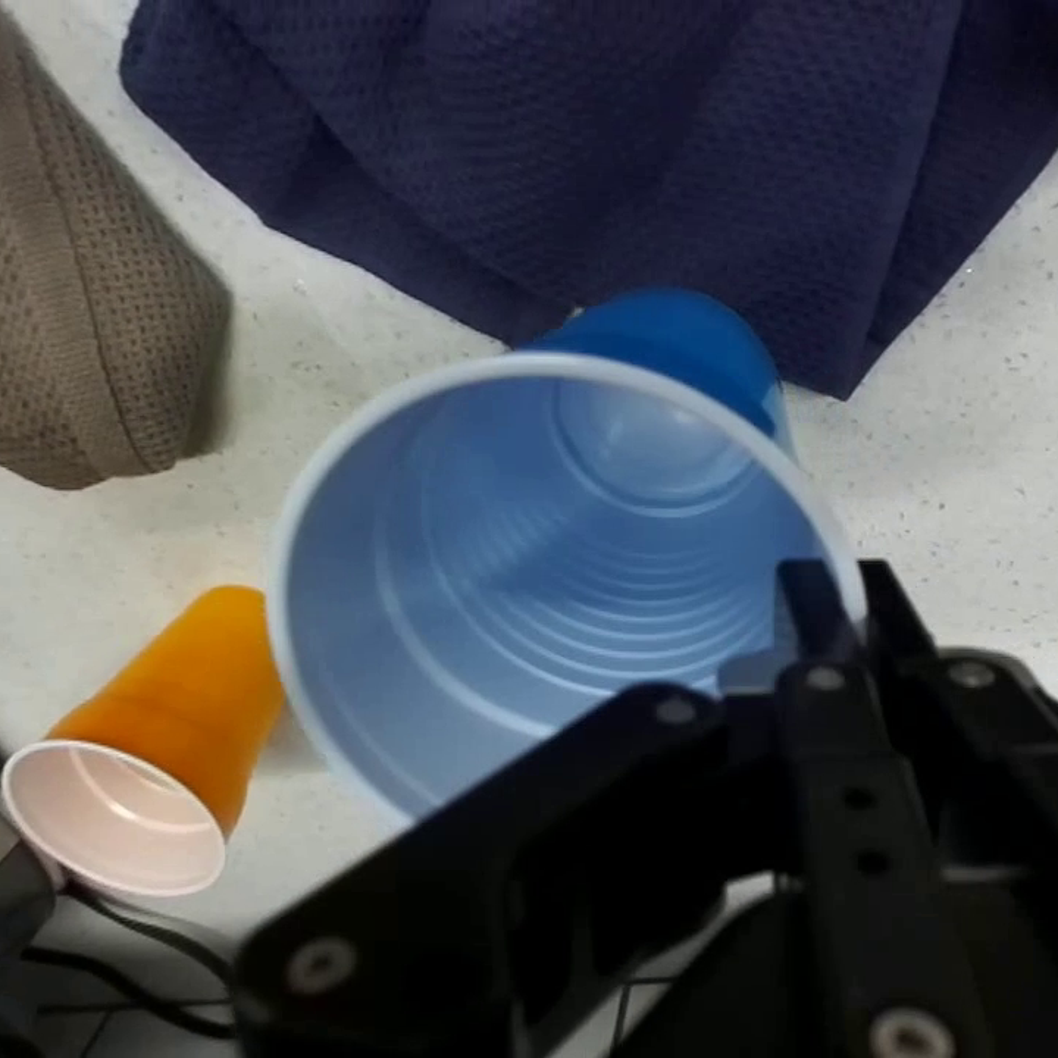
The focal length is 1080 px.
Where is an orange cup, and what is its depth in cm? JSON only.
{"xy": [204, 714], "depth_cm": 42.7}
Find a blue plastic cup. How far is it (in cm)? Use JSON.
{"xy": [551, 512], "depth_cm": 24.3}
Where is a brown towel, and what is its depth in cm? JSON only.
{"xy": [3, 291], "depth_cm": 38.3}
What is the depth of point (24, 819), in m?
0.43
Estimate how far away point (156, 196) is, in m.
0.40
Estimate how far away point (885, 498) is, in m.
0.43
